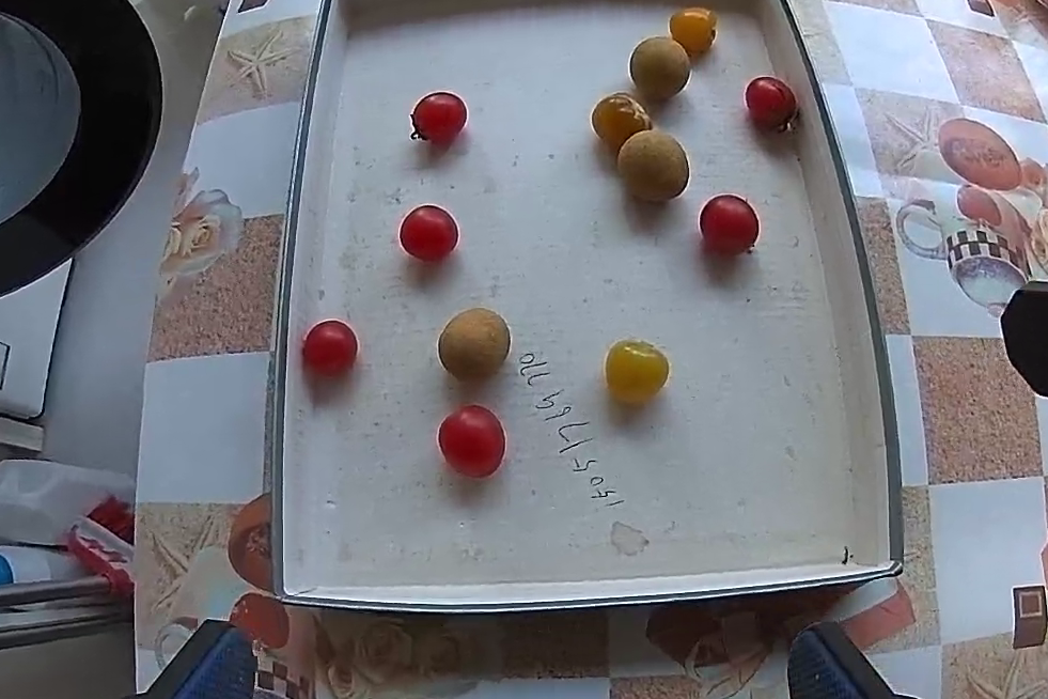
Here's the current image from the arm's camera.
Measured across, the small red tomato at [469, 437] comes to 22 millimetres.
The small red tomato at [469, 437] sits 220 millimetres from the camera.
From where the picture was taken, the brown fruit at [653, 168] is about 225 millimetres away.
